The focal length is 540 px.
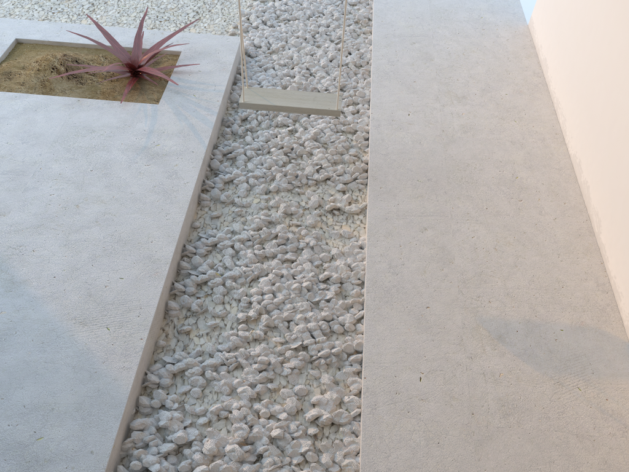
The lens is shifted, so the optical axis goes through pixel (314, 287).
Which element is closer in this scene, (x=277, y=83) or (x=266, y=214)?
(x=266, y=214)

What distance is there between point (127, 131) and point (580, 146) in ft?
7.69

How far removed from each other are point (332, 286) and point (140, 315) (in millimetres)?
805

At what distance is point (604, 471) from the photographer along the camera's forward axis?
188cm

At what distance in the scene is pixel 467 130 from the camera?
3.02 m

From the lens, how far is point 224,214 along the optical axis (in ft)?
8.62

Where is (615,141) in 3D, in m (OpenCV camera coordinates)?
(1.36, -0.66, 2.45)

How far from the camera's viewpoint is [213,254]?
2.47 meters

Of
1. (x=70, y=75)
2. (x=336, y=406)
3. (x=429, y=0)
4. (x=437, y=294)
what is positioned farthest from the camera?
(x=429, y=0)

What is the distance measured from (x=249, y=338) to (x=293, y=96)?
1.14 meters

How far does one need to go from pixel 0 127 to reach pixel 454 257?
7.77ft

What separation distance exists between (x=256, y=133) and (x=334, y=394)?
1643mm

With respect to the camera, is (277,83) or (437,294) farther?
(277,83)

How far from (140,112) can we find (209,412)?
175cm

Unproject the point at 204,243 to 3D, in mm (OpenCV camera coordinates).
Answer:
(-498, -198, 2465)

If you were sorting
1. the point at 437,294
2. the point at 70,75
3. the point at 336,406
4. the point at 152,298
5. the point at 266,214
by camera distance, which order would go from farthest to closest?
the point at 70,75, the point at 266,214, the point at 437,294, the point at 152,298, the point at 336,406

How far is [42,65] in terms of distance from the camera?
10.0 ft

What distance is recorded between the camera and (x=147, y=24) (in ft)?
12.1

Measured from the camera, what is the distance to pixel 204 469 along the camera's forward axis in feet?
5.95

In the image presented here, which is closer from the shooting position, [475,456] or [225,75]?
[475,456]

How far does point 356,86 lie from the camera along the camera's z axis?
3.28 meters

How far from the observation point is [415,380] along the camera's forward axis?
2.06 meters

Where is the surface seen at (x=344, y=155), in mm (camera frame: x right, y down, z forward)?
(163, -709, 2911)
